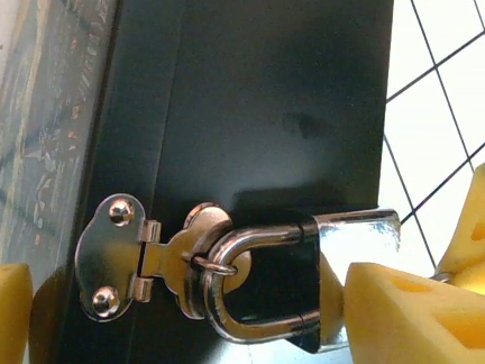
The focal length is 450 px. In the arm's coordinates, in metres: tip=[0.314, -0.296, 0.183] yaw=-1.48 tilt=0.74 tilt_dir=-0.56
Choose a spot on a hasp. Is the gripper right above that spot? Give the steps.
Hasp: pixel (118, 256)
Where the gripper would land: (174, 280)
Error right in the image ≈ -0.013 m
Error up in the image ≈ 0.006 m
Image right, in the arm's axes = (cos(yaw), sin(yaw)) = (cos(-1.48), sin(-1.48)) = (0.091, -0.996)
Image up, in the arm's axes = (-sin(yaw), cos(yaw)) = (0.996, 0.091)
Move = error right × image right + error up × image up = -0.013 × (0.091, -0.996) + 0.006 × (0.996, 0.091) = (0.005, 0.013) m
Target = tip + move = (0.314, -0.296) + (0.005, 0.013) = (0.319, -0.283) m
Length of the move = √(0.005² + 0.013²) = 0.014 m
Lined up (within 0.02 m)? 0.014 < 0.02, so yes
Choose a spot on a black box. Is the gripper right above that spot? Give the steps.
Black box: pixel (273, 54)
Where the gripper would land: (174, 280)
Error right in the image ≈ 0.033 m
Error up in the image ≈ 0.056 m
Image right, in the arm's axes = (cos(yaw), sin(yaw)) = (cos(-1.48), sin(-1.48)) = (0.091, -0.996)
Image up, in the arm's axes = (-sin(yaw), cos(yaw)) = (0.996, 0.091)
Move = error right × image right + error up × image up = 0.033 × (0.091, -0.996) + 0.056 × (0.996, 0.091) = (0.059, -0.028) m
Target = tip + move = (0.314, -0.296) + (0.059, -0.028) = (0.373, -0.324) m
Length of the move = √(0.059² + (-0.028)²) = 0.065 m
Lined up (within 0.02 m)? 0.065 ≥ 0.02, so no
